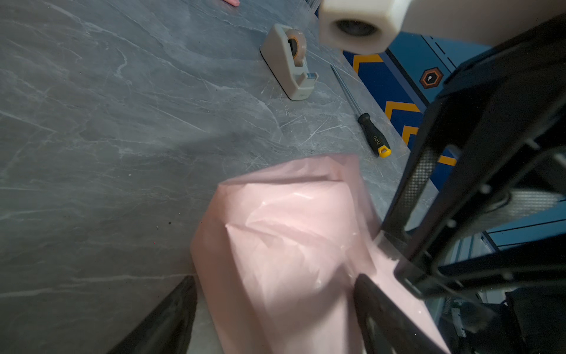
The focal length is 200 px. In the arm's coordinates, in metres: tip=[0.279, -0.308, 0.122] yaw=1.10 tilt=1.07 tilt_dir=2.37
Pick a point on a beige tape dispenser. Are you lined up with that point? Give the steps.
Beige tape dispenser: pixel (289, 61)
Where the gripper would land if lowered vertically: (274, 288)
Gap right in the image: about 0.067 m
Gap up in the image: about 0.316 m
Image right, in the arm's axes = (cos(yaw), sin(yaw)) = (cos(1.10), sin(1.10)) = (0.454, 0.891)
Image up, in the arm's axes = (-sin(yaw), cos(yaw)) = (-0.891, 0.454)
Move = gap right * image right + gap up * image up = 0.067 * (0.454, 0.891) + 0.316 * (-0.891, 0.454) = (-0.251, 0.203) m
Goal = tip + move = (0.279, -0.308) + (-0.251, 0.203) = (0.028, -0.105) m
Length of the move = sqrt((-0.251)^2 + 0.203^2) = 0.323 m
Lined up (within 0.02 m)? 0.323 >= 0.02, so no
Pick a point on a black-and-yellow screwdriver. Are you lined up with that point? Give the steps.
Black-and-yellow screwdriver: pixel (373, 134)
Where the gripper would land if lowered vertically: (274, 288)
Gap right in the image: about 0.280 m
Gap up in the image: about 0.265 m
Image right, in the arm's axes = (cos(yaw), sin(yaw)) = (cos(1.10), sin(1.10)) = (0.454, 0.891)
Image up, in the arm's axes = (-sin(yaw), cos(yaw)) = (-0.891, 0.454)
Move = gap right * image right + gap up * image up = 0.280 * (0.454, 0.891) + 0.265 * (-0.891, 0.454) = (-0.109, 0.370) m
Goal = tip + move = (0.279, -0.308) + (-0.109, 0.370) = (0.170, 0.062) m
Length of the move = sqrt((-0.109)^2 + 0.370^2) = 0.386 m
Lined up (within 0.02 m)? 0.386 >= 0.02, so no
